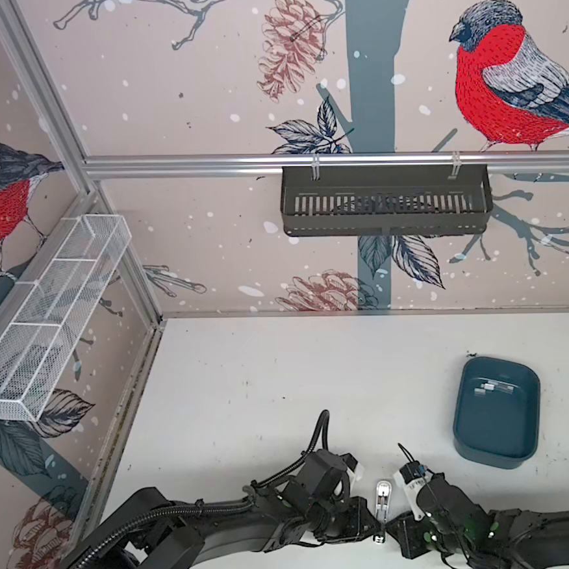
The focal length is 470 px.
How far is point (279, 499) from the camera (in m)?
0.69
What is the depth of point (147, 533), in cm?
50.2
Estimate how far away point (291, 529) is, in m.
0.66
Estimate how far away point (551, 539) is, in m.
0.57
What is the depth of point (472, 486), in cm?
92.5
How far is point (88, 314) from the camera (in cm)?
80.7
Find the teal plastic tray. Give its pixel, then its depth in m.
(497, 401), 1.060 m
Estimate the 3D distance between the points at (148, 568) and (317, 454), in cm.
32.0
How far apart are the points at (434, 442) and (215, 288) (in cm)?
67.9
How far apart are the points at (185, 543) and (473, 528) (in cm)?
41.1
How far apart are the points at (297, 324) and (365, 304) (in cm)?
18.9
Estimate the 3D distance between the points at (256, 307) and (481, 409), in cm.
63.9
